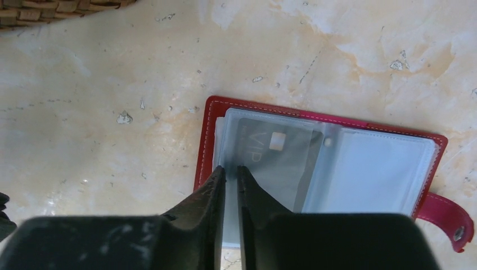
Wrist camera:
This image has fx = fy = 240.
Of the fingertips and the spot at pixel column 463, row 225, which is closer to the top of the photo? The fingertips are nearer the top of the photo than the spot at pixel column 463, row 225.
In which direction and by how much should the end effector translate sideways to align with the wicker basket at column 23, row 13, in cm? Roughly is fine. I'd say 9 cm left.
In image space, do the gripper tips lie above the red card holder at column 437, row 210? Yes.
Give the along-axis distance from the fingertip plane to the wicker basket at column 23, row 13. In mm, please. It's 35 mm.
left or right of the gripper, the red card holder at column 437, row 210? Right, judging by the image.
